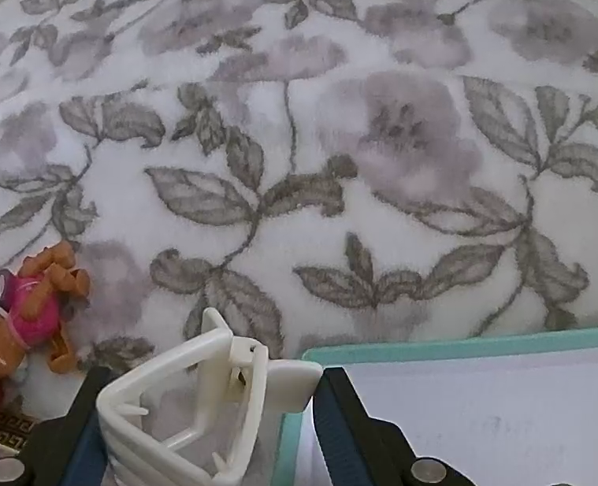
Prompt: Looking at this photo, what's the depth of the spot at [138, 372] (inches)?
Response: ~4.0 inches

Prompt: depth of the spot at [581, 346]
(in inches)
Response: ~5.5 inches

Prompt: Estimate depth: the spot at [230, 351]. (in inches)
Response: ~4.4 inches

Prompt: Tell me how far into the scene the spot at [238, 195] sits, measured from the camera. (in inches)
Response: ~8.2 inches

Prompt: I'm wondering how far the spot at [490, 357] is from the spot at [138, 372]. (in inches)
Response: ~4.2 inches

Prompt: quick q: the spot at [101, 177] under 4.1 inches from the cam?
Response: no

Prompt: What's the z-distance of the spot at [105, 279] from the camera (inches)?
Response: ~8.0 inches

